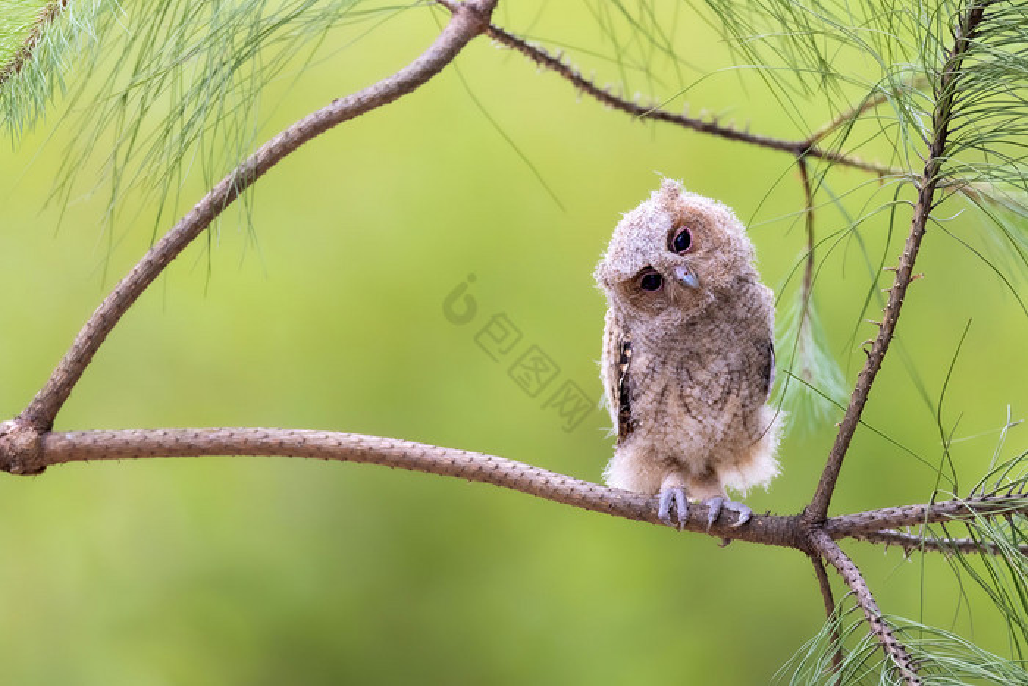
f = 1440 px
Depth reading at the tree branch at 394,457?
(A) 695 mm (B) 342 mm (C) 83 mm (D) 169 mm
(A) 695 mm
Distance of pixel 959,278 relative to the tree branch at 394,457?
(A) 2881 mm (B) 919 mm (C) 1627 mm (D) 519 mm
(D) 519 mm
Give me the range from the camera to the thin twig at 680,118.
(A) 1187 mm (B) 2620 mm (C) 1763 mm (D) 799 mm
(D) 799 mm
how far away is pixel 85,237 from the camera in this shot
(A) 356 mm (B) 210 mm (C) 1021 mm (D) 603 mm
(C) 1021 mm
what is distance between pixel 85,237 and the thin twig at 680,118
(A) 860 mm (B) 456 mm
(B) 456 mm
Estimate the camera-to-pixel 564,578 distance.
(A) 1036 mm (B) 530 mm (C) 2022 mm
(A) 1036 mm
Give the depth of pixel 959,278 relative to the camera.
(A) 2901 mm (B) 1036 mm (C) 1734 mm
(B) 1036 mm
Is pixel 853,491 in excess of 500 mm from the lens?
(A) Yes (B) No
(A) Yes
